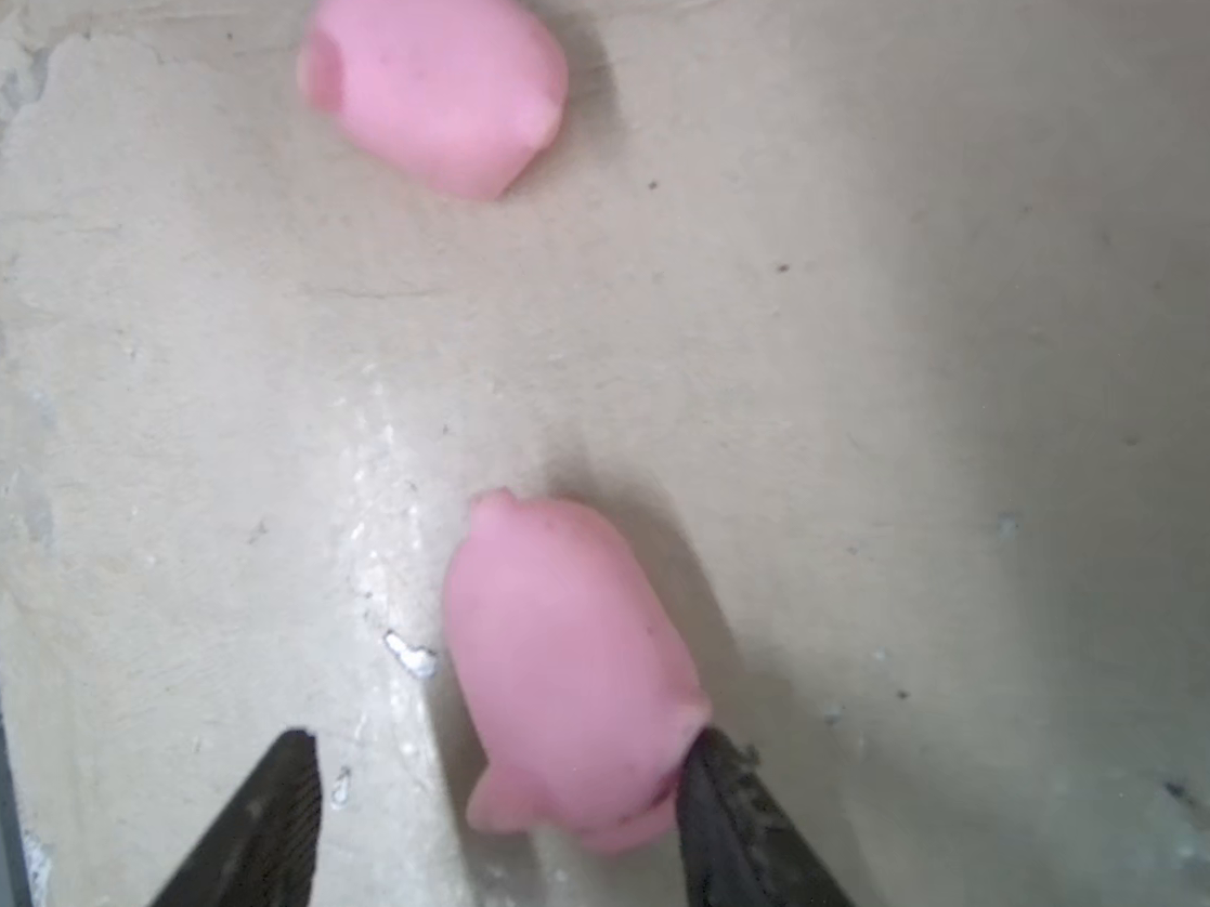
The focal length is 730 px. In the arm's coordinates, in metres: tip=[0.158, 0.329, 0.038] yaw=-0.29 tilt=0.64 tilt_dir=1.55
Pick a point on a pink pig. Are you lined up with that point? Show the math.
Pink pig: pixel (566, 658)
Where the gripper would land, going straight down: (501, 767)
Gap right in the image ~ 0.009 m
Gap up in the image ~ 0.014 m
Image right, in the arm's axes = (cos(yaw), sin(yaw)) = (cos(-0.29), sin(-0.29)) = (0.958, -0.286)
Image up, in the arm's axes = (-sin(yaw), cos(yaw)) = (0.286, 0.958)
Move = gap right * image right + gap up * image up = 0.009 * (0.958, -0.286) + 0.014 * (0.286, 0.958) = (0.013, 0.011) m
Goal = tip + move = (0.158, 0.329) + (0.013, 0.011) = (0.171, 0.340) m
Length of the move = sqrt(0.013**2 + 0.011**2) = 0.017 m
Lined up (within 0.02 m)? 0.017 < 0.02, so yes
